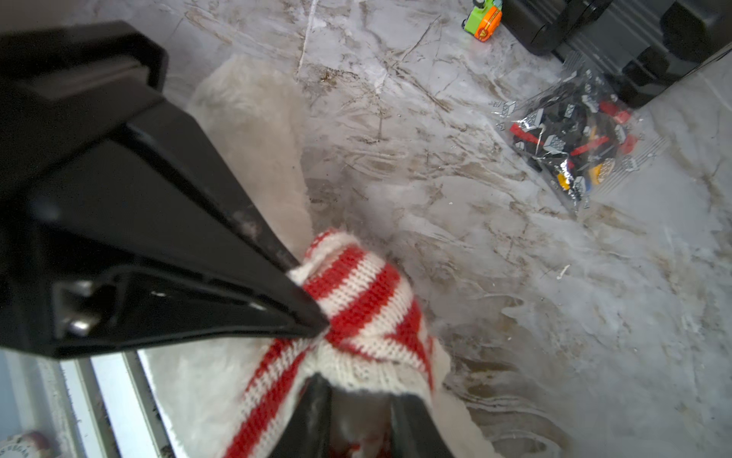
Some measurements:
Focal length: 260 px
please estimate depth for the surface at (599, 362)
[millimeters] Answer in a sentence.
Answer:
The picture puts the surface at (599, 362) at a depth of 204 millimeters.
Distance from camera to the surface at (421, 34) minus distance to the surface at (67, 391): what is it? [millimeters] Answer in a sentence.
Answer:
The additional distance from the camera to the surface at (421, 34), beyond the surface at (67, 391), is 123 millimeters.
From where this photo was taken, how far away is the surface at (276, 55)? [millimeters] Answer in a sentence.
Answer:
Judging by eye, the surface at (276, 55) is 290 millimeters from the camera.
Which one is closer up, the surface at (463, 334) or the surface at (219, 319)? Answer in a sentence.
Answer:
Between the surface at (463, 334) and the surface at (219, 319), the lens is nearest to the surface at (219, 319).
